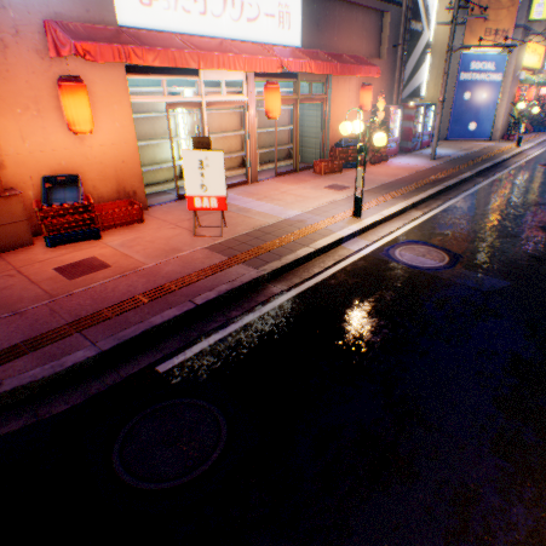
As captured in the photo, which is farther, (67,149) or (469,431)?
(67,149)

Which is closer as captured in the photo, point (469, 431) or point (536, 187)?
point (469, 431)

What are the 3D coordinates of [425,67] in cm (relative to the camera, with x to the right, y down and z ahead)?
(726, -974, 1756)

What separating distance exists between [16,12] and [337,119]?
9940mm

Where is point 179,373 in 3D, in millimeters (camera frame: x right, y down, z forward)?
(-1069, 1179, 4711)

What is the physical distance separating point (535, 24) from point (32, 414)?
2856 centimetres

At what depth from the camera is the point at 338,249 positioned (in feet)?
25.9

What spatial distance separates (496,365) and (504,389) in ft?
1.44

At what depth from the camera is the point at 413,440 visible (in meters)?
3.69

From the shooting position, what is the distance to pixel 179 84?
11.5 metres

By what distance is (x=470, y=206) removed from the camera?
34.8 feet

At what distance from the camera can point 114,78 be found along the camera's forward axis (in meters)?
8.33

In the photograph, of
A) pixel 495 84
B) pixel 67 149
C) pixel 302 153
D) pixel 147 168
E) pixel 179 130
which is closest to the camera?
pixel 67 149

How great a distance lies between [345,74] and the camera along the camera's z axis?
12.2 metres

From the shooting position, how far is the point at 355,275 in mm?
6880

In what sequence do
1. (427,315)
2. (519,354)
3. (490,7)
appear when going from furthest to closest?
(490,7)
(427,315)
(519,354)

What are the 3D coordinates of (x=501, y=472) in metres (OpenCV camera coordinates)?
(2.07, 1.80, 3.32)

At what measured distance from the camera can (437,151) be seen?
17.9 m

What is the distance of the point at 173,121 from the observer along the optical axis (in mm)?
11626

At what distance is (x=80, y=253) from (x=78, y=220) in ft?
2.33

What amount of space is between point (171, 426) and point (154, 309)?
6.62ft

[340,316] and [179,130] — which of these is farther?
[179,130]

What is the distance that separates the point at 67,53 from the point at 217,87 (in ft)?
19.9
